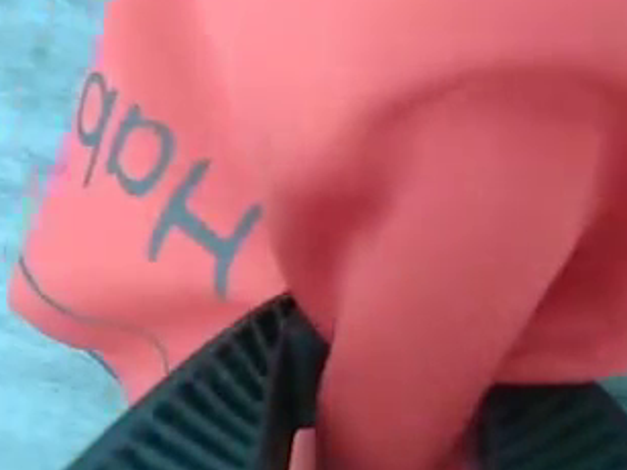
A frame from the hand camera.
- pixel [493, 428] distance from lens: 10.5 cm.
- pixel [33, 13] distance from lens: 23.2 cm.
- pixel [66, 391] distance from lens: 26.1 cm.
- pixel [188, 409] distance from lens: 10.7 cm.
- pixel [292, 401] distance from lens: 12.0 cm.
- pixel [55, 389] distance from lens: 26.1 cm.
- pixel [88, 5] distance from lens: 23.0 cm.
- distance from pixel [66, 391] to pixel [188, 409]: 16.4 cm.
